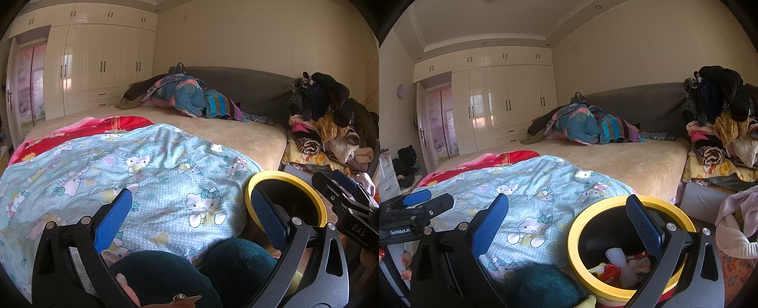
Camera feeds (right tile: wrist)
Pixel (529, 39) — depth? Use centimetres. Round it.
Pixel (529, 39) sits about 233 cm away.
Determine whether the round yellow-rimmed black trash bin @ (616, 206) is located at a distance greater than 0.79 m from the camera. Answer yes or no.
No.
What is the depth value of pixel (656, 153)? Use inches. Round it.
31 in from the camera.
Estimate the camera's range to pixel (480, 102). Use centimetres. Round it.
I'd estimate 238 cm.
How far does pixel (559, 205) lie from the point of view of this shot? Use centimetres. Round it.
About 41 cm.
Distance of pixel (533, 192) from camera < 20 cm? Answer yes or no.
No.
